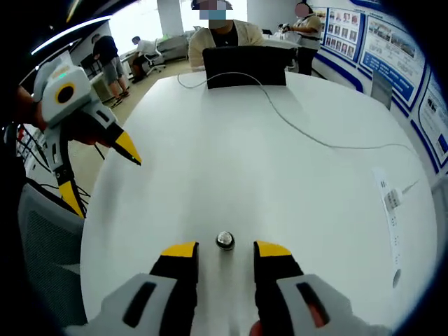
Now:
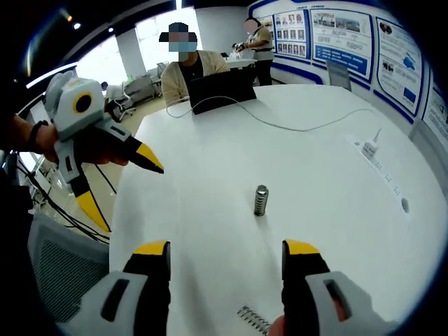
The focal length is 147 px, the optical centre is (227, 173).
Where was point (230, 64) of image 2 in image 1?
[272, 42]
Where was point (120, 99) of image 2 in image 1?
[150, 55]
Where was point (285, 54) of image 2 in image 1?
[332, 49]
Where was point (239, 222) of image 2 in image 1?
[204, 248]
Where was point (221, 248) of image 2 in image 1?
hidden
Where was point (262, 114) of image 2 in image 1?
[286, 108]
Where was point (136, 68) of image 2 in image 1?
[174, 28]
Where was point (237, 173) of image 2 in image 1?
[225, 183]
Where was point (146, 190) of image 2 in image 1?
[127, 172]
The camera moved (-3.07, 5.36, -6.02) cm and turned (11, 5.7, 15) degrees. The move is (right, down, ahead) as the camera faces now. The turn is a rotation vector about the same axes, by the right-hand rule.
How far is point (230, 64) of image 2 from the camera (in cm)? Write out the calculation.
Match in image 1: (272, 42)
Lens distortion: too large to triangulate
Estimated depth: about 146.0 cm
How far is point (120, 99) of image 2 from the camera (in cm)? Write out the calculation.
Match in image 1: (150, 55)
Lens distortion: too large to triangulate
Estimated depth: about 245.5 cm
